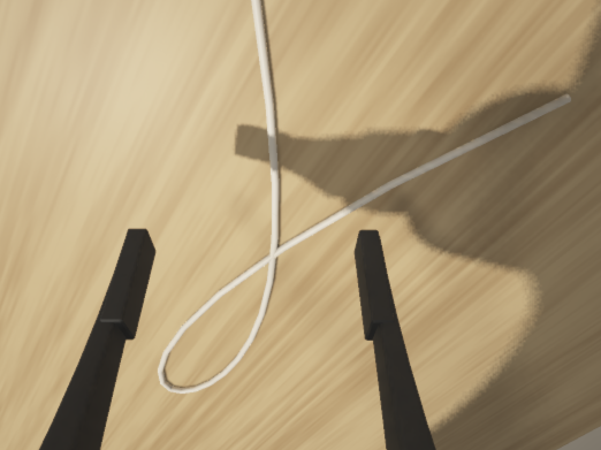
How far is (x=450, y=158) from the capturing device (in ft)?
0.597

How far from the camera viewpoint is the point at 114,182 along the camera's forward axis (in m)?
0.192

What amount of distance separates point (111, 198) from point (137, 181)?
0.018 m

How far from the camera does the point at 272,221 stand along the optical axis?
0.659ft

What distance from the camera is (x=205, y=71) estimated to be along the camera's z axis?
164 millimetres

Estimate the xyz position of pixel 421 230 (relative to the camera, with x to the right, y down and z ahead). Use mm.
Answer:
(60, 3, 208)

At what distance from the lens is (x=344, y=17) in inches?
6.02

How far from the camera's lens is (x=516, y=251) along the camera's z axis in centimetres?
21.5

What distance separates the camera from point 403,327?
247mm

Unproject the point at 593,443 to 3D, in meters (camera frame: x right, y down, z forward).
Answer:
(1.056, 0.788, 1.557)

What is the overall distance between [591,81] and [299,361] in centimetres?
21.0

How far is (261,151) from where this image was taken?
7.22 inches

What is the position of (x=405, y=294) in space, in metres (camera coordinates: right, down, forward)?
(0.058, 0.038, 0.232)

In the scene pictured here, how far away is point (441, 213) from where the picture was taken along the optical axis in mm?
202
